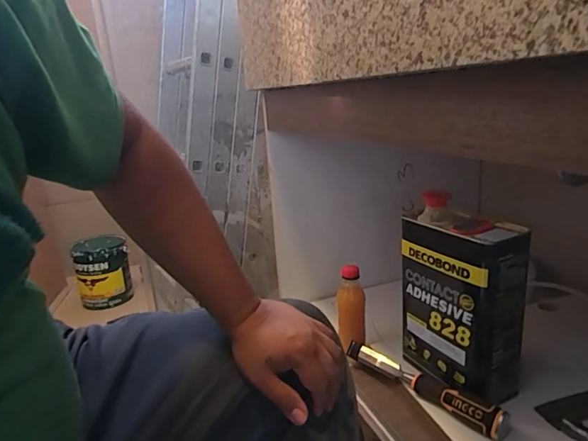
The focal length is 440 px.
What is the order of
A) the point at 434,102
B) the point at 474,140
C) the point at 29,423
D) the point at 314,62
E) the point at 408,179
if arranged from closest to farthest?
the point at 29,423
the point at 474,140
the point at 434,102
the point at 314,62
the point at 408,179

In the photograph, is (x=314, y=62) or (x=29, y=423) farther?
(x=314, y=62)

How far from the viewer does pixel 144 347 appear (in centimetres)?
47.3

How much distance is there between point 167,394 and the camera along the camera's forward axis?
428 mm

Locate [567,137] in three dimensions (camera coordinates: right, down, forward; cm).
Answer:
(18.6, -5.6, 29.1)

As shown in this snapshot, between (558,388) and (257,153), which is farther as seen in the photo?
(257,153)

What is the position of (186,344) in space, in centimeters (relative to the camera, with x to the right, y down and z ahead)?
(-11.8, 13.6, 48.1)

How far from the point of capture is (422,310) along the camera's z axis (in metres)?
0.643

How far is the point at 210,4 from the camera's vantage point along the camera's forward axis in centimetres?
116.3

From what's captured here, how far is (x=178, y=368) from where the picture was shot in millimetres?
455

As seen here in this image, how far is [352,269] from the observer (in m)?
0.754

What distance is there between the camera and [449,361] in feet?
2.023

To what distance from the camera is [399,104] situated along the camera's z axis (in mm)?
458

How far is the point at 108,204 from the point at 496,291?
0.463 m

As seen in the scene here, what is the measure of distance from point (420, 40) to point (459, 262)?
0.301 meters

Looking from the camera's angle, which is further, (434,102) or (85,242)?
(85,242)

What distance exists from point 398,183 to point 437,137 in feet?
2.006

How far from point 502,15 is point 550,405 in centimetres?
53.0

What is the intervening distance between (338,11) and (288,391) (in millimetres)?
417

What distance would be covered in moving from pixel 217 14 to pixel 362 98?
0.808 meters

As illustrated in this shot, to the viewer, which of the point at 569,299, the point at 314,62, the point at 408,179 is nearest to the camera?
the point at 314,62

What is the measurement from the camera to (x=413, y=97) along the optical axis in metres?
0.437

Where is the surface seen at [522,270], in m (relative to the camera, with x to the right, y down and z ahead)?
(0.290, 0.063, 0.546)
